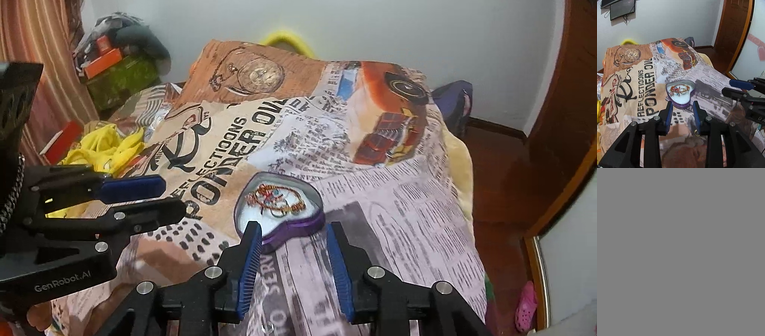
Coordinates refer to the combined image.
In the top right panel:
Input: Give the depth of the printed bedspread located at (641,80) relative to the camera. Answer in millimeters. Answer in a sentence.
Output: From the viewpoint of this photo, the printed bedspread located at (641,80) is 293 mm away.
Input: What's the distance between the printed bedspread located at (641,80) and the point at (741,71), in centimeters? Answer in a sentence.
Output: The printed bedspread located at (641,80) and the point at (741,71) are 131.6 cm apart.
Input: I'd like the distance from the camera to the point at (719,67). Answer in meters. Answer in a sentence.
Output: The z-distance from the camera to the point at (719,67) is 1.457 m.
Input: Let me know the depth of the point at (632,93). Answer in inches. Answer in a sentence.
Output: The point at (632,93) has a depth from the camera of 9.7 in.
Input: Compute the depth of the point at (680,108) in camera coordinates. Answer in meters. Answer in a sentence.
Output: From where the picture was taken, the point at (680,108) is about 0.237 m away.
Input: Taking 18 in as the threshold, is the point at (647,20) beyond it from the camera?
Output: Yes.
